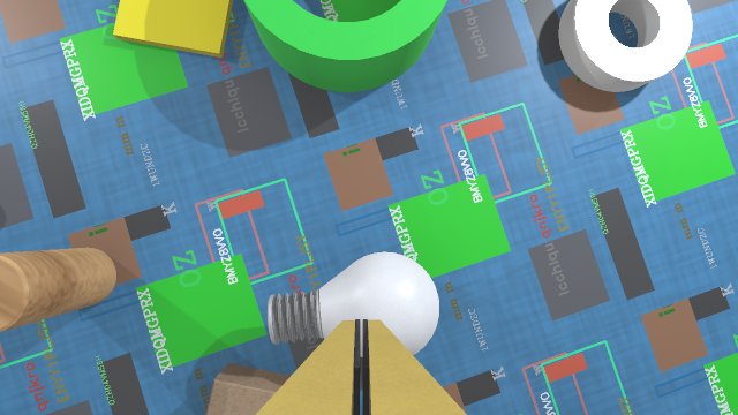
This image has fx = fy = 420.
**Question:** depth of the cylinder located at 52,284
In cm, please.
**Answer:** Approximately 18.7 cm.

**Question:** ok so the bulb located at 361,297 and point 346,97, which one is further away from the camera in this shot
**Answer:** Point 346,97.

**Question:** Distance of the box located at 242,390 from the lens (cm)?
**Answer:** Approximately 21.3 cm.

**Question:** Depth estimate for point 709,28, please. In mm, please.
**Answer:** Approximately 269 mm.

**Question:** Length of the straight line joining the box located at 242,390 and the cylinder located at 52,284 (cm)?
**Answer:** Approximately 10.1 cm.

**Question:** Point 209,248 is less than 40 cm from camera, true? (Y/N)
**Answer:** Y.

